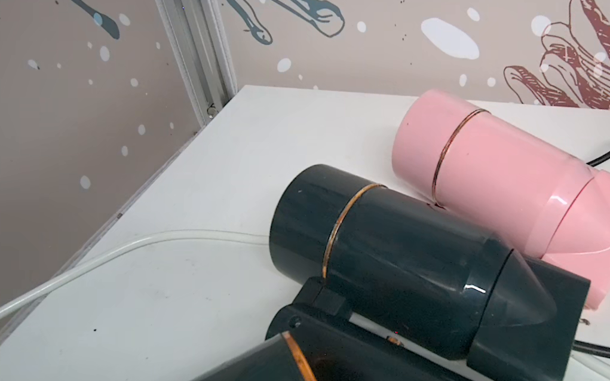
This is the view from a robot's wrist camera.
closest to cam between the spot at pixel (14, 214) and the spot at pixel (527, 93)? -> spot at pixel (14, 214)
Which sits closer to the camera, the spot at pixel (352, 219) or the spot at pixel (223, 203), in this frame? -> spot at pixel (352, 219)
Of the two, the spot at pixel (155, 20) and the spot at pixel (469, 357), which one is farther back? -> spot at pixel (155, 20)
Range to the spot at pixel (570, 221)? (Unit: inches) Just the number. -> 7.9
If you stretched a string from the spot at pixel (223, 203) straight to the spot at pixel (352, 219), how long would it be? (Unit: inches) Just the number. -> 6.2
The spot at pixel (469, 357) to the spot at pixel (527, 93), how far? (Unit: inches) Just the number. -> 13.7
